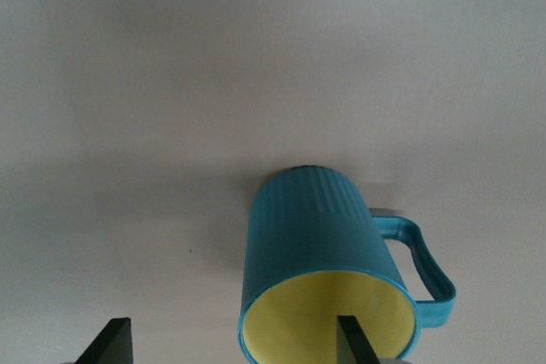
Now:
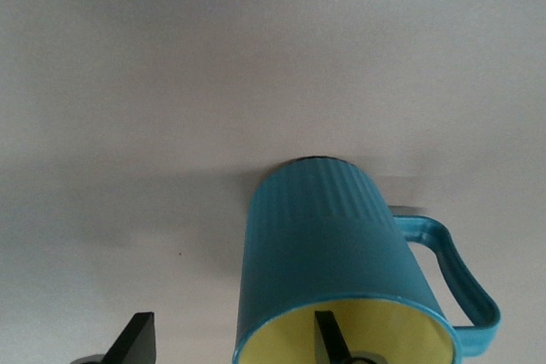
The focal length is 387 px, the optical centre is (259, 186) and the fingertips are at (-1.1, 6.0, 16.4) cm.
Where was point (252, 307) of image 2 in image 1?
[253, 282]
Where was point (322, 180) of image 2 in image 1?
[312, 184]
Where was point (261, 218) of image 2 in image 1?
[261, 216]
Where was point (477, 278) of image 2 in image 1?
[440, 266]
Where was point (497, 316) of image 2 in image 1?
[453, 293]
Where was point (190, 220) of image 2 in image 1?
[200, 221]
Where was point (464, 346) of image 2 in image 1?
[424, 317]
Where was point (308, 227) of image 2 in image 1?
[299, 221]
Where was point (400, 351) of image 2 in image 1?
[377, 323]
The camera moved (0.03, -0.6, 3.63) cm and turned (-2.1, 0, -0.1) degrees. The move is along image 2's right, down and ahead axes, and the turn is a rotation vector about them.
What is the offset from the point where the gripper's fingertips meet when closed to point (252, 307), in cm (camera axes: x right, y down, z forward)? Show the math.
Same point in image 1: (253, 282)
Lens distortion: small
Without the rotation = (253, 282) rotated by (2.1, 0, 0.1) degrees = (253, 267)
Disparity in y = 267 − 307 = -40 px
Pixels from centre = 267 − 186 = 81 px
Depth = (focal length × move down − pixels from centre × move ahead) / disparity = (387 × (-0.6) − 81 × 3.63) / (-40) = (-232.2 − 294.03) / (-40) = -526.23 / (-40) = 13.2 cm
Right of the camera = (x − centre x) × depth / focal length = (252 − 259) × 13.2 / 387 = -0.2 cm
Down from the camera = (y − centre y) × depth / focal length = (307 − 186) × 13.2 / 387 = 4.1 cm
Offset = (right, down, depth) − fingertips = (-0.2, 4.1, 13.2) − (-1.1, 6.0, 16.4) = (0.9, -1.9, -3.2) cm
Would the fingertips close on that exact spot? no
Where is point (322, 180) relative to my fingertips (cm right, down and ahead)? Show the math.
Same point in image 1: (312, 184)
Lens distortion: small
Without the rotation = (312, 184) rotated by (2.1, 0, 0.1) degrees = (312, 170)
Disparity in x = 312 − 322 = -10 px
Pixels from centre = 312 − 259 = 53 px
Depth = (focal length × move right − pixels from centre × move ahead) / disparity = (387 × 0.03 − 53 × 3.63) / (-10) = (11.61 − 192.39) / (-10) = -180.78 / (-10) = 18.1 cm
Right of the camera = (x − centre x) × depth / focal length = (322 − 259) × 18.1 / 387 = 2.9 cm
Down from the camera = (y − centre y) × depth / focal length = (180 − 186) × 18.1 / 387 = -0.3 cm
Offset = (right, down, depth) − fingertips = (2.9, -0.3, 18.1) − (-1.1, 6.0, 16.4) = (4.0, -6.3, 1.7) cm
Would the fingertips close on that exact spot? no
